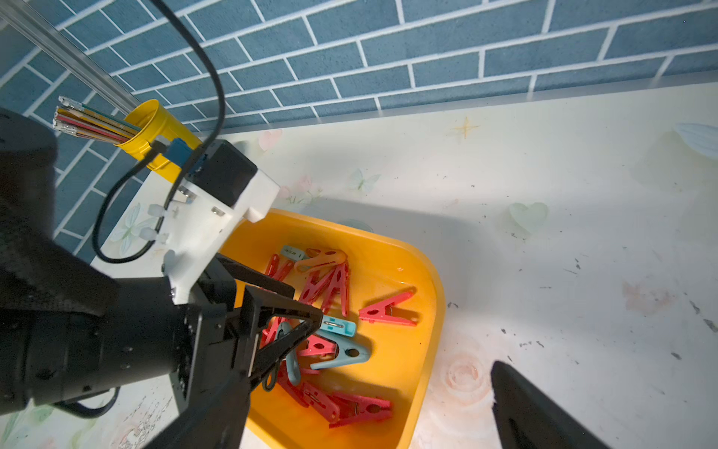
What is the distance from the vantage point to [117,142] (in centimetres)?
37.9

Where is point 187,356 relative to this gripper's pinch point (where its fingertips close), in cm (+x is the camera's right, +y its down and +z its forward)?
(-9.8, 1.4, 4.6)

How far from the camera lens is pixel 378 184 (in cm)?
33.8

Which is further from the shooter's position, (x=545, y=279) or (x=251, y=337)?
(x=545, y=279)

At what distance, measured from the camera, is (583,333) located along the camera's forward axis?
0.20m

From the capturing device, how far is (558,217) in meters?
0.25

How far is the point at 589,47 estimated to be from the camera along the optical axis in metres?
0.28

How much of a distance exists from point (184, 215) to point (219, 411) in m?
0.11

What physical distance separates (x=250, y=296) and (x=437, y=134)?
30.1 cm

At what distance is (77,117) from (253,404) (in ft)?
1.37

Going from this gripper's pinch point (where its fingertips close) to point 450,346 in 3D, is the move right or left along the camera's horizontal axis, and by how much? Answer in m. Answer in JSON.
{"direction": "right", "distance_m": 0.079}

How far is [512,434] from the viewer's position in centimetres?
8.1

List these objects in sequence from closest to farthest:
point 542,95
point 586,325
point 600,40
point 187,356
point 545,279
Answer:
point 187,356 < point 586,325 < point 545,279 < point 600,40 < point 542,95

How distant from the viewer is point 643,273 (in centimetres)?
20.6

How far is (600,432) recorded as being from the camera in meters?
0.17

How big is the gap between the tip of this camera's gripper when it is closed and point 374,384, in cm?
16.0

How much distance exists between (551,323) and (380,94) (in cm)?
36.5

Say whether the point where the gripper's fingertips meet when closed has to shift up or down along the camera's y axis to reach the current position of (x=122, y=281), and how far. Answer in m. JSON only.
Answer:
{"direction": "up", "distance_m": 0.027}

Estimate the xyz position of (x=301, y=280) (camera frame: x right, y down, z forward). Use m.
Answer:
(-0.072, 0.053, 0.300)

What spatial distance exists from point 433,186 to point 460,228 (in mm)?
63

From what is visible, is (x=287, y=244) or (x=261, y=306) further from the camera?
(x=287, y=244)

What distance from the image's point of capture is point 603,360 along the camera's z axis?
0.19m

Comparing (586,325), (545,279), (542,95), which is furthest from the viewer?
(542,95)

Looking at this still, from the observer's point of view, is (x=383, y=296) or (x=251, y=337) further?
(x=383, y=296)

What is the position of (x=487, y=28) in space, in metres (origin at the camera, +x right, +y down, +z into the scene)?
(0.147, -0.224, 0.296)

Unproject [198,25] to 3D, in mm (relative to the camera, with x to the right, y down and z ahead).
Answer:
(-249, -294, 382)

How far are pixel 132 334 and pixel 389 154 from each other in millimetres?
314
